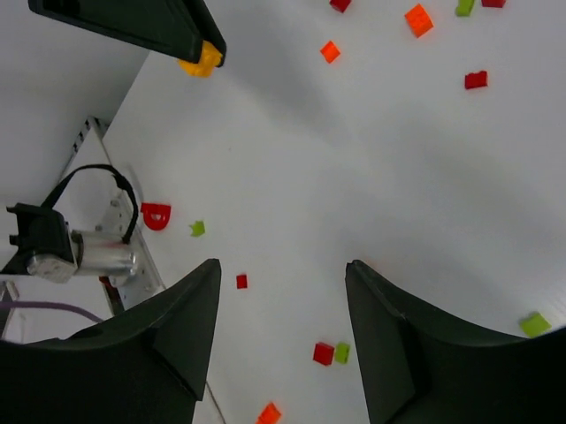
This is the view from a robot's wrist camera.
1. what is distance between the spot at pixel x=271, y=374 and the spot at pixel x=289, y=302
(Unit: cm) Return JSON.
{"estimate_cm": 8}
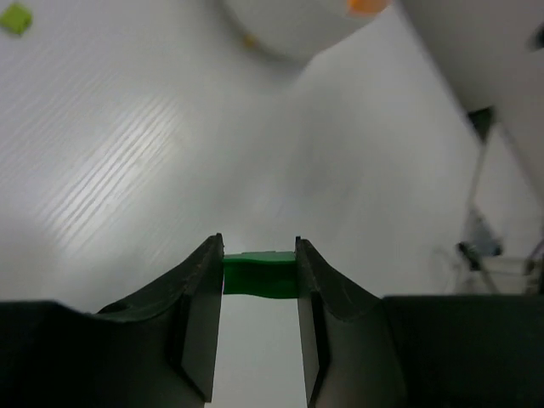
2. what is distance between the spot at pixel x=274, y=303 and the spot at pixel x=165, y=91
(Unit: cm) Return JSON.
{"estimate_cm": 20}
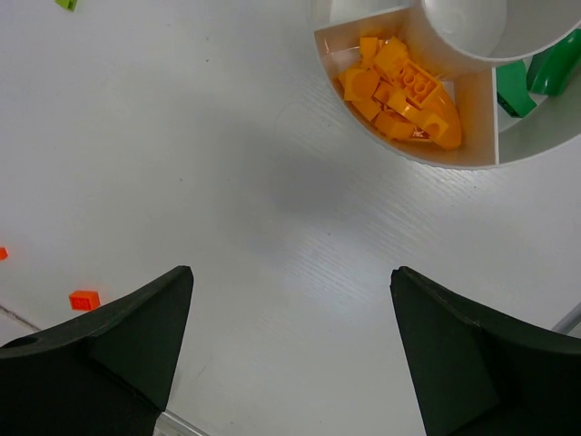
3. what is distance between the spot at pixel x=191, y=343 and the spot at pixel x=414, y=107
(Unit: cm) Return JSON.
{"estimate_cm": 29}
